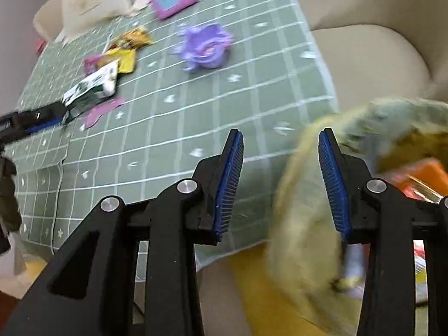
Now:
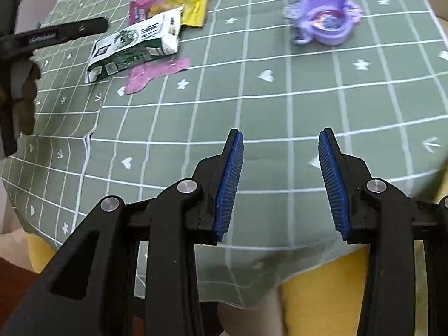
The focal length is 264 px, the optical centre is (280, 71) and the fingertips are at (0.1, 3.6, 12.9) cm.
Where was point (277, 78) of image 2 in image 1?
[176, 99]
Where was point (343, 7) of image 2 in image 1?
[216, 37]
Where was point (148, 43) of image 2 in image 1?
[95, 89]
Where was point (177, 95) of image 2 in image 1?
[116, 123]
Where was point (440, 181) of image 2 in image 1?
[290, 159]
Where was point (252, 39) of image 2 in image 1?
[164, 75]
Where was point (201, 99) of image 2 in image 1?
[130, 123]
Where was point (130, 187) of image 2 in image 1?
[87, 190]
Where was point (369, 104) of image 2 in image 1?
[238, 106]
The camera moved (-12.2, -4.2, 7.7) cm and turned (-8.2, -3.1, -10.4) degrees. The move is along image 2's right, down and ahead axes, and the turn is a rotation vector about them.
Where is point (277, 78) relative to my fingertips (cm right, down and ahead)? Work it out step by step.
Same point in image 1: (176, 99)
Lens distortion: too large to triangulate
Depth by eye: about 27.1 cm
Right of the camera = (x - centre x) * depth / focal length = (277 - 280) * 27.1 / 264 = -0.3 cm
Down from the camera = (y - centre y) * depth / focal length = (78 - 71) * 27.1 / 264 = 0.7 cm
From the fingertips = (right, down, depth) - fingertips = (-0.3, 0.7, 27.1) - (0.1, 3.6, 12.9) = (-0.4, -2.9, 14.2) cm
Is that point where the fingertips would close? no
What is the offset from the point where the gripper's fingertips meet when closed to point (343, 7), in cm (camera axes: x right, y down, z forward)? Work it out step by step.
Same point in image 1: (216, 37)
Lens distortion: small
Corrected for the turn = (216, 37) rotated by (8.2, 3.1, 10.4) degrees = (240, -12)
Shift in x = 240 - 343 = -103 px
Pixels from centre = 240 - 280 = -40 px
Depth = (focal length * move right - pixels from centre * move ahead) / shift = (264 * (-12.2) - (-40) * 7.7) / (-103) = (-3220.8 - (-308)) / (-103) = -2912.8 / (-103) = 28.3 cm
Right of the camera: about 7.0 cm
Down from the camera: about -7.2 cm
From the fingertips = (right, down, depth) - fingertips = (7.0, -7.2, 28.3) - (0.1, 3.6, 12.9) = (6.9, -10.8, 15.4) cm
Is that point where the fingertips would close? no
